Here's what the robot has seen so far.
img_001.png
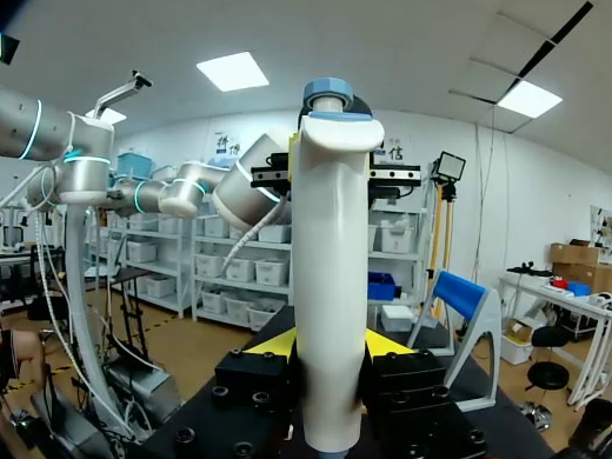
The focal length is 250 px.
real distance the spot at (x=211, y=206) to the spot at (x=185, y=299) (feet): 3.9
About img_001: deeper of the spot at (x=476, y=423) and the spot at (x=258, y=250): spot at (x=258, y=250)
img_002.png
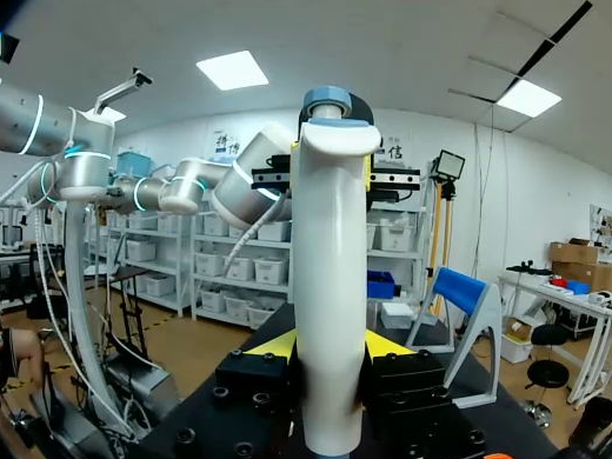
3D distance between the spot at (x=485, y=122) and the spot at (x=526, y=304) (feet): 8.0
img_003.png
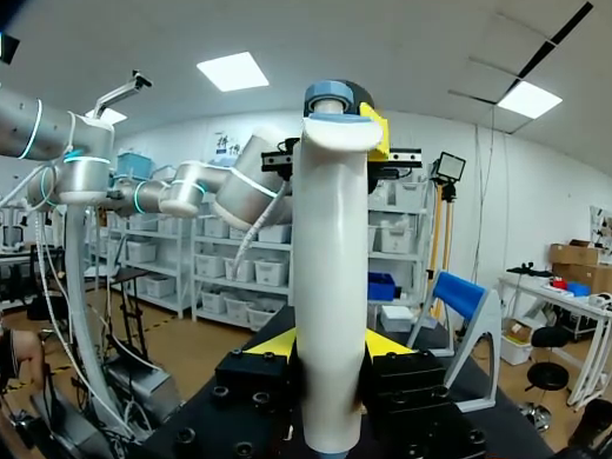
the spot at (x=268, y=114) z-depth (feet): 9.7
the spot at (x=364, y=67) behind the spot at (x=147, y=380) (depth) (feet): 3.4
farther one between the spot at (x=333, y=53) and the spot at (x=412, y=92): spot at (x=412, y=92)
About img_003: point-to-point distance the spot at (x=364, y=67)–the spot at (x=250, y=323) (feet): 8.8
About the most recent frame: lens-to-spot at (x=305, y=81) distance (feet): 7.5
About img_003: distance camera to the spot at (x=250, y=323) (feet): 7.6
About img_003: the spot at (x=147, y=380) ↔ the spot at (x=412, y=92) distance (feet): 10.4
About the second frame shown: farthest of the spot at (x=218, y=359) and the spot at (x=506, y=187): spot at (x=506, y=187)
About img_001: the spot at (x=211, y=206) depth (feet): 9.5
